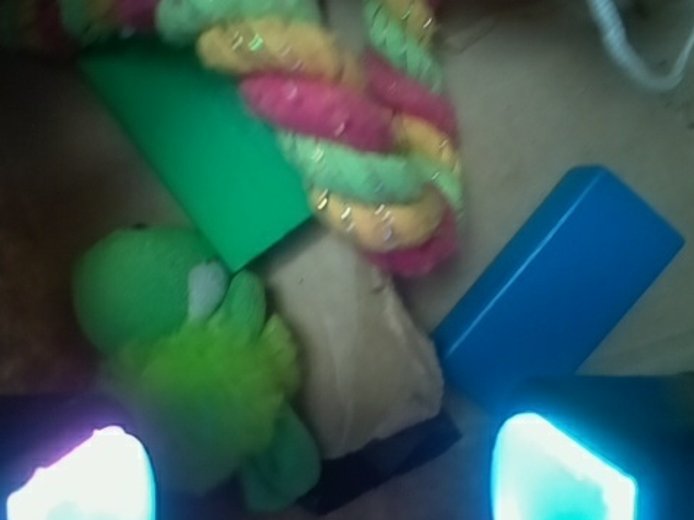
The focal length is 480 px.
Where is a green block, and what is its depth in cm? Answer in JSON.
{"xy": [215, 156], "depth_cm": 11.0}
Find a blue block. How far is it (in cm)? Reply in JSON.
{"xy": [590, 251], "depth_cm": 11.3}
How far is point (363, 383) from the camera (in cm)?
11.7
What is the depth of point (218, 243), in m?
0.113
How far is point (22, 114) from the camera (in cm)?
12.9
